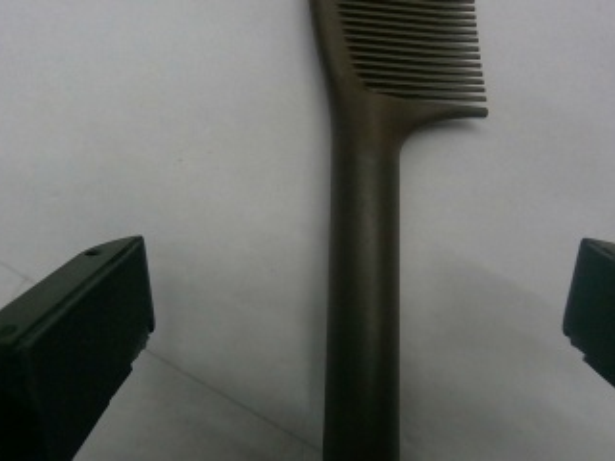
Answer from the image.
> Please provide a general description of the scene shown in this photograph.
A dark brownish comb with a long, smooth handle lies on a pale, greyish-white surface. Its teeth are at the top of the view, and the handle extends down to the bottom edge. Dark gripper fingers are visible at the left and right edges.
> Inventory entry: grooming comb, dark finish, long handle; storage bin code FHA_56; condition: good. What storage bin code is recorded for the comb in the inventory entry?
FHA_56
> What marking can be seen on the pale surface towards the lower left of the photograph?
A thin, darker line runs diagonally across the pale surface.
> Could you estimate how much farther pixel (116, 93) is from the camera than pixel (79, 315)? Use cm.
around 6.0cm
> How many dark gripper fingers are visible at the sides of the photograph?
Two gripper fingers
> Estimate how far from the lens the comb located at (364, 289) is. Use cm.
around 10.4cm
